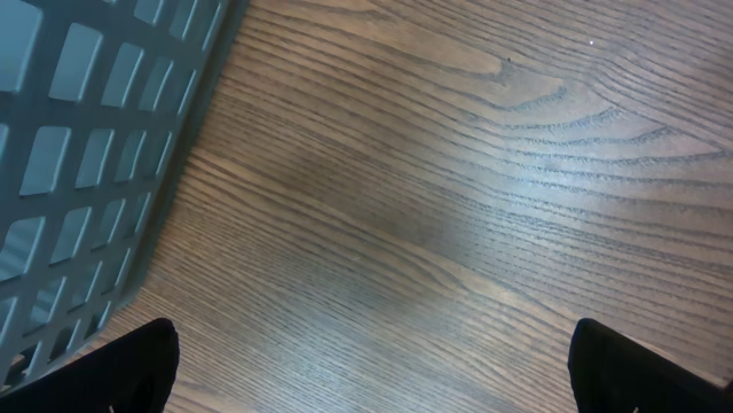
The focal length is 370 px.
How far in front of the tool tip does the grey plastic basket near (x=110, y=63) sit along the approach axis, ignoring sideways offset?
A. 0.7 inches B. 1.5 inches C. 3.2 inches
C. 3.2 inches
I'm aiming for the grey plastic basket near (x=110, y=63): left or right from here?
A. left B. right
A. left
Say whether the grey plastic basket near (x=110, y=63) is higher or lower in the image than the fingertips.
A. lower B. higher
B. higher
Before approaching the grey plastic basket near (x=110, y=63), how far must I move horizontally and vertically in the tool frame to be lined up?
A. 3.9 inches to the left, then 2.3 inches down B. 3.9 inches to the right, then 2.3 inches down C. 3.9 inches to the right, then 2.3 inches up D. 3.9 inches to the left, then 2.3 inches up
D. 3.9 inches to the left, then 2.3 inches up
